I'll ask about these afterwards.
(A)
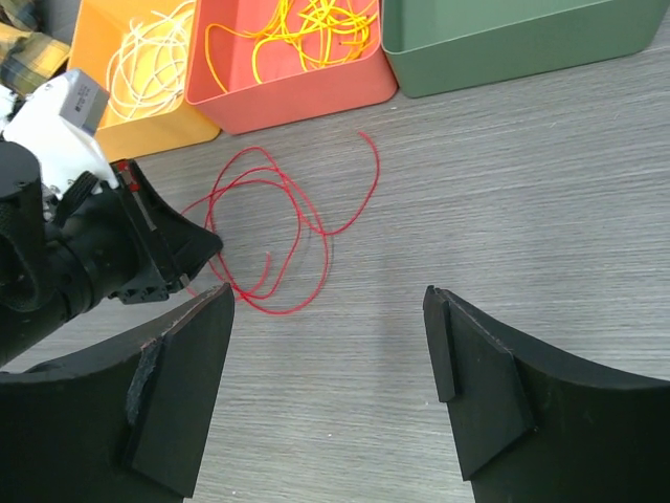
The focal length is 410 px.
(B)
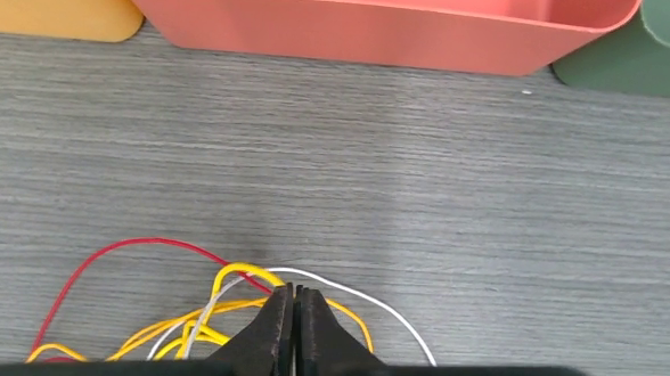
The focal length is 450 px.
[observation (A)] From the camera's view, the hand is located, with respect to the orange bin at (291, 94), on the right.
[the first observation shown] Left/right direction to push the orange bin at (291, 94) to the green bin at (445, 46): right.
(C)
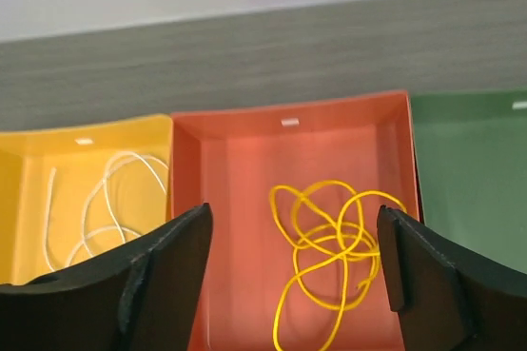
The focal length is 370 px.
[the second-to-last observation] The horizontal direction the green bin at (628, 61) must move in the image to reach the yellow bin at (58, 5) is left.
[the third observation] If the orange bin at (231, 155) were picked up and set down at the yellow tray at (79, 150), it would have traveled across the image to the left.
